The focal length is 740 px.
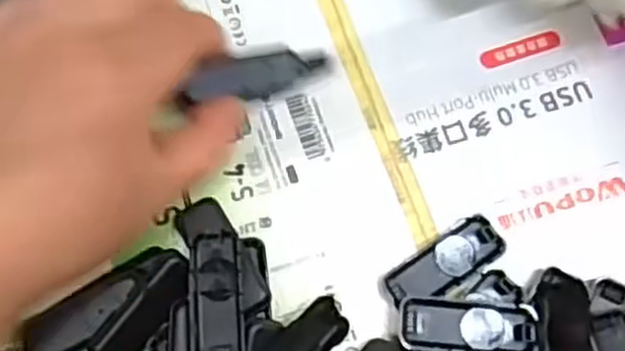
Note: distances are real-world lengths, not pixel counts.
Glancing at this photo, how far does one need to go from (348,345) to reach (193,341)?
0.186ft

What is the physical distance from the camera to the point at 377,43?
11.76 inches

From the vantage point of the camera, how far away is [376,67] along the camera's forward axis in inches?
11.68

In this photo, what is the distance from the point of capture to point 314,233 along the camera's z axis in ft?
0.93

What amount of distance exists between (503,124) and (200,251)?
0.13 meters

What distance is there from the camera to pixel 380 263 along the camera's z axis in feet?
0.92

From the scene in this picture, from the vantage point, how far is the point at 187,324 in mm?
256

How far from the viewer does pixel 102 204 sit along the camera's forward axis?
0.22 m

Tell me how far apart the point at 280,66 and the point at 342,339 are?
0.340ft

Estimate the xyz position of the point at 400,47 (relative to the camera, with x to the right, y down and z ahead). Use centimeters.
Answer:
(3.5, -5.2, 29.9)

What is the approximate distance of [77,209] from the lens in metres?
0.21

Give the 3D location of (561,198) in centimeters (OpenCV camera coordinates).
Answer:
(9.3, 0.8, 29.1)

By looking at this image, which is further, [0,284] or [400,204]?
[400,204]

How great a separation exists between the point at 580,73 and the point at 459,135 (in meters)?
0.06

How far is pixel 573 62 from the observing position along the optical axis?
0.30m

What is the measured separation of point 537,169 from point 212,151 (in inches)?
4.97

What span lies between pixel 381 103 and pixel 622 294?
4.37 inches

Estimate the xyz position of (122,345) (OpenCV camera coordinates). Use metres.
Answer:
(-0.068, 0.060, 0.260)

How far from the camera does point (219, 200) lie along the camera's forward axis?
278mm
